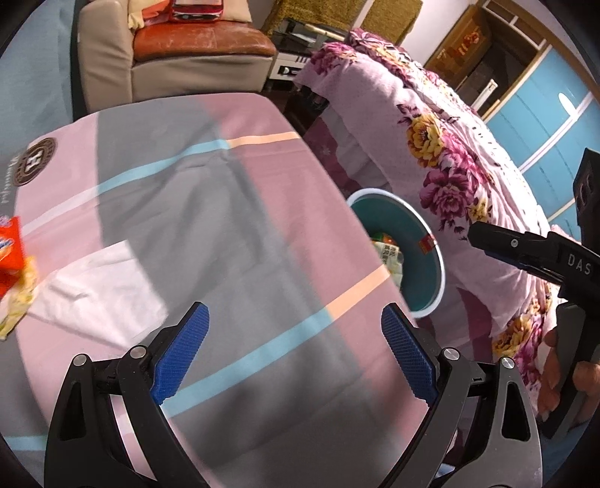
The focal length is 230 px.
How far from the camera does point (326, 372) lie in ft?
0.55

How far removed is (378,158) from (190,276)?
1.665ft

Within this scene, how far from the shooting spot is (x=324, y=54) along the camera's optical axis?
21.01 inches

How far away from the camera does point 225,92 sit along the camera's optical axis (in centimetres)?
88.7

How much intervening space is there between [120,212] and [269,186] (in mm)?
150

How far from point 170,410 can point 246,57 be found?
113.3 cm

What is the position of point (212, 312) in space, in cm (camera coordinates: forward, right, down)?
(16.1, -6.1, 5.1)

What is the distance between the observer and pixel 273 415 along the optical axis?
13.9 cm

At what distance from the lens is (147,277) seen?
0.15m

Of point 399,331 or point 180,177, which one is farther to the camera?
point 180,177

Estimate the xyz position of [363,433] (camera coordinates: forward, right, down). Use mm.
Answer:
(149, 63, 170)

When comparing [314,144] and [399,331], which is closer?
[399,331]

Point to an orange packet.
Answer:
[9, 248]

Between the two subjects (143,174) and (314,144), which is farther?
(314,144)

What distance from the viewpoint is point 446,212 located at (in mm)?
405

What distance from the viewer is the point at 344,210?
256 mm

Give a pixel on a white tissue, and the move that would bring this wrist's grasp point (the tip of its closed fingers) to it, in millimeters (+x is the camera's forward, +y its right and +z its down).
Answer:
(98,285), offset (-1, -153, -3)

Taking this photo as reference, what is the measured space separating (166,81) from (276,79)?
28.50 inches

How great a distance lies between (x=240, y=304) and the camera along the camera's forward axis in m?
0.17

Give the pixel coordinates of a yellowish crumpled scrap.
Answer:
(19, 304)
